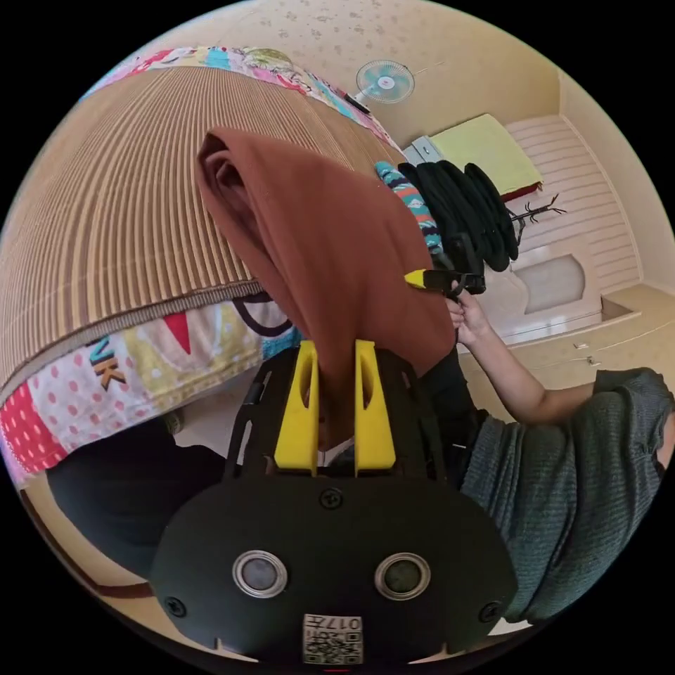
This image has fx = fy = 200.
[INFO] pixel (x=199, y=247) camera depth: 6.2 inches.
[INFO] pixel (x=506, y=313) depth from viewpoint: 83.5 inches.
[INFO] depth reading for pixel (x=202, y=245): 6.3 inches.
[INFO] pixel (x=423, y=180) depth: 19.7 inches.
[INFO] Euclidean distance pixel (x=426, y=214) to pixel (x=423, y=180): 5.4 inches.
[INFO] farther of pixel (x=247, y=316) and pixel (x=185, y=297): Pixel (x=247, y=316).
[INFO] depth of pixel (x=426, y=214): 20.8 inches.
